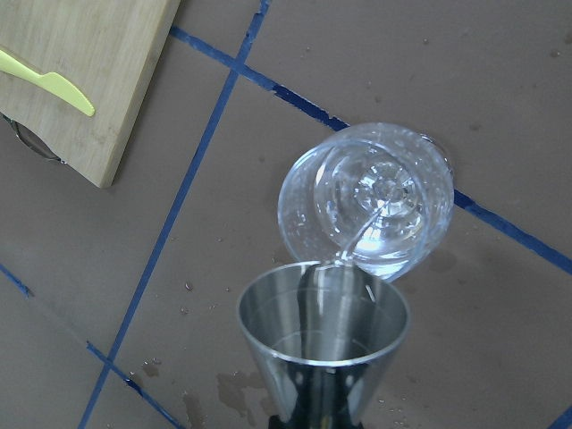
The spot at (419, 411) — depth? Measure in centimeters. Close to 37.7cm.
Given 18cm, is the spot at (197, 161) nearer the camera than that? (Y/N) N
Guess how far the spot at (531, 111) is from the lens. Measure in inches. Around 12.0in.
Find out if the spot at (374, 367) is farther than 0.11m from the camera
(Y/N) Y
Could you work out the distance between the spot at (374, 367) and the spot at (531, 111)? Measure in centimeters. About 24.9cm.
